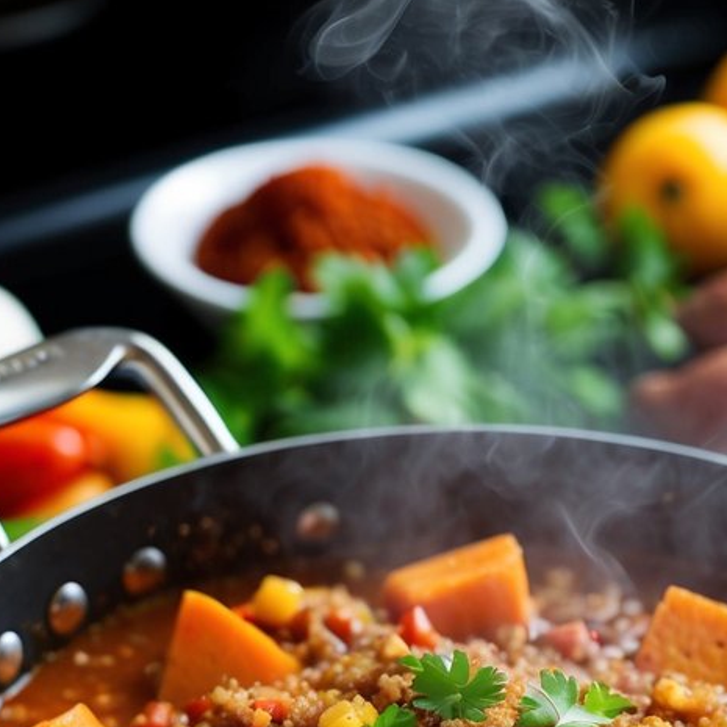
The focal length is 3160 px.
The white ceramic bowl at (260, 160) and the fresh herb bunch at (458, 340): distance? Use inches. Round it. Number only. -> 5
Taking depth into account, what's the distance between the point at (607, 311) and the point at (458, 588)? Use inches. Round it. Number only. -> 9
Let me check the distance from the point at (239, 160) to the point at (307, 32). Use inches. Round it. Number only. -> 2
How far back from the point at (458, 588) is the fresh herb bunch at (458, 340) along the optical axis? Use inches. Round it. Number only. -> 7
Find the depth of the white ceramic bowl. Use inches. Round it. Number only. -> 42
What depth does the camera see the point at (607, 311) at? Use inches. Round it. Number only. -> 40
